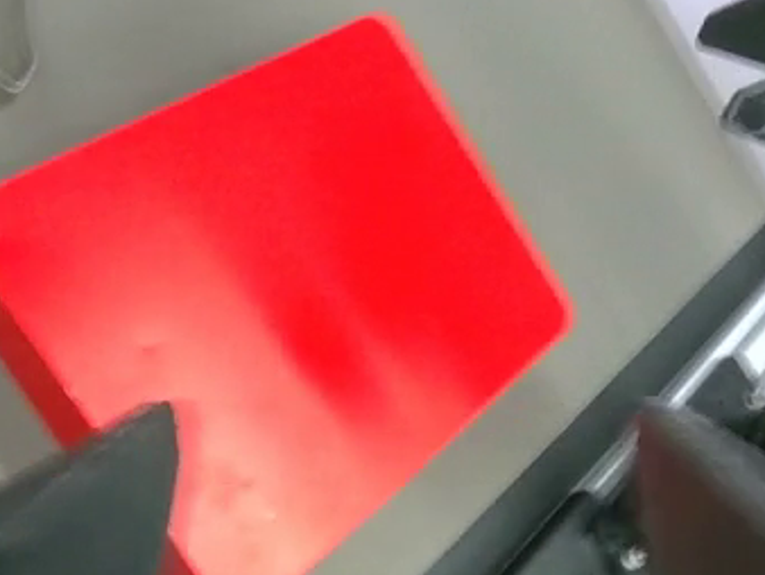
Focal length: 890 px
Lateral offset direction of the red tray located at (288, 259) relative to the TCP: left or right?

left

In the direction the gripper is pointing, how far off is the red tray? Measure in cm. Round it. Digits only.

19

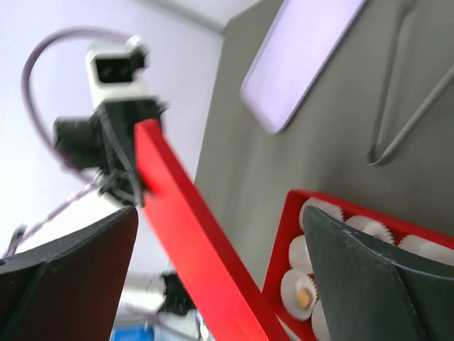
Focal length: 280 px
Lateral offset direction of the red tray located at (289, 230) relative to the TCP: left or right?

right

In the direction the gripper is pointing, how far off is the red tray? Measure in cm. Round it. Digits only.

15

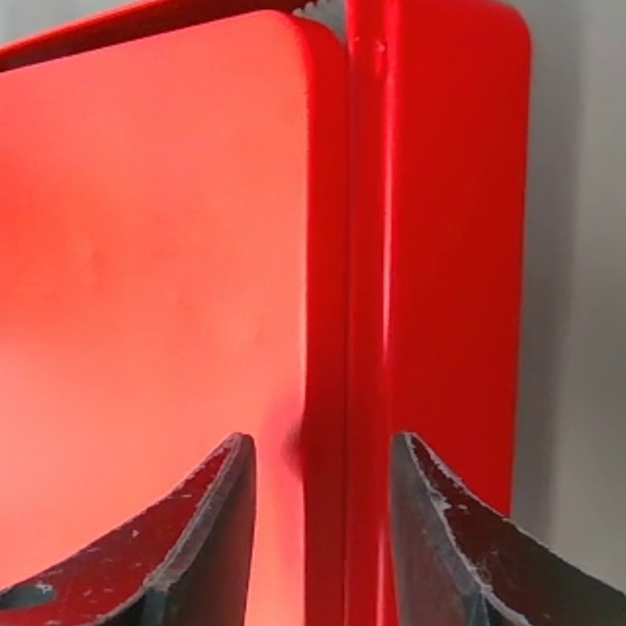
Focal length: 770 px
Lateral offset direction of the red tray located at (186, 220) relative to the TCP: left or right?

left

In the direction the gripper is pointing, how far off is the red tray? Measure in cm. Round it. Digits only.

5

